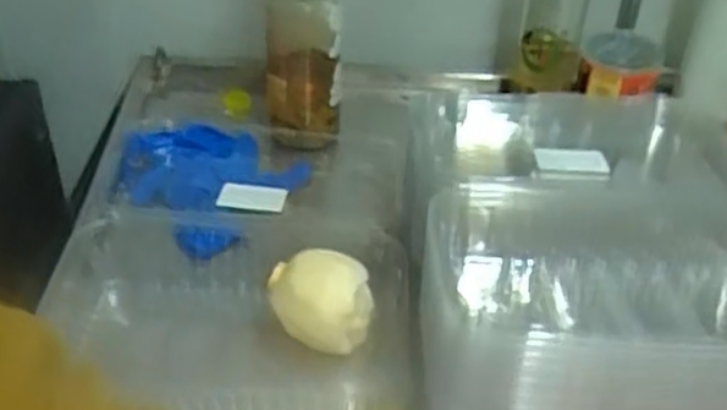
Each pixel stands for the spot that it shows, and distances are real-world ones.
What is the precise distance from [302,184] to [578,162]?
0.29m

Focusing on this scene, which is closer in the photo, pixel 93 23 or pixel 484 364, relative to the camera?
pixel 484 364

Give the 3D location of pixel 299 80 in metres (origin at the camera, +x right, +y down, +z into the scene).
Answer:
(-0.067, -0.132, 0.949)

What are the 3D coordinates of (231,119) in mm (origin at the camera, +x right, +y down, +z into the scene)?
(-138, -89, 932)

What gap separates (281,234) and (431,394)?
264mm

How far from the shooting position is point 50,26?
3.605 ft

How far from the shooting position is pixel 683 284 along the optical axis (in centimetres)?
67.1

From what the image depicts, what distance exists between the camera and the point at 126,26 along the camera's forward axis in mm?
1077

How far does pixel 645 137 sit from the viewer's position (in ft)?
2.65

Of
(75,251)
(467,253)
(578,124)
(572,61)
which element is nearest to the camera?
(467,253)

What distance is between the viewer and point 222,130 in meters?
0.91

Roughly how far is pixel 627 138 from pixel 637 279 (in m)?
0.18

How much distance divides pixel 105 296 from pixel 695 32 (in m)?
0.64

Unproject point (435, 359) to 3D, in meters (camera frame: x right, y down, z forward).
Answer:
(0.044, 0.094, 0.531)

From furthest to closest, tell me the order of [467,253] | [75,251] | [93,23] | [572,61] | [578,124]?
[93,23]
[572,61]
[578,124]
[75,251]
[467,253]

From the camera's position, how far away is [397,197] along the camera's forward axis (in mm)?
822

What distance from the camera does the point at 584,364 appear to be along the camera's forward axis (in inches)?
19.97

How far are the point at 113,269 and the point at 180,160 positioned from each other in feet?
0.56

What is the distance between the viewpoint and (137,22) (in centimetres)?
107.1

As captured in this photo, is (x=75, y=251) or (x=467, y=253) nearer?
(x=467, y=253)

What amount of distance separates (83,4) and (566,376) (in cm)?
79.0

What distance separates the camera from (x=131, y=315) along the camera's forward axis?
2.460ft

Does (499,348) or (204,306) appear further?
(204,306)
